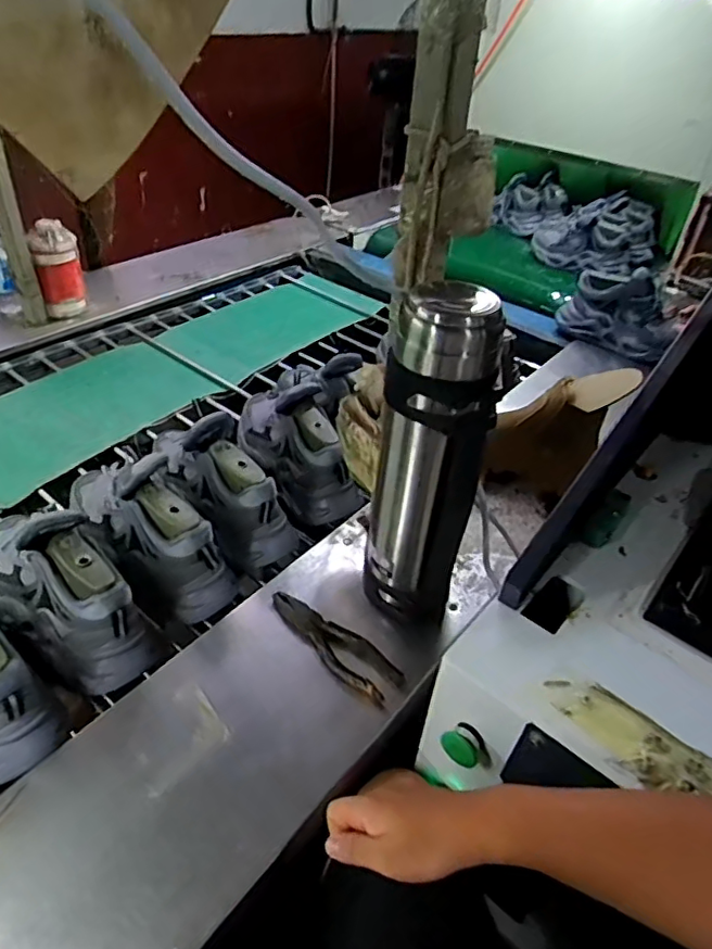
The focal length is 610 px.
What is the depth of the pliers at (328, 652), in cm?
74.8
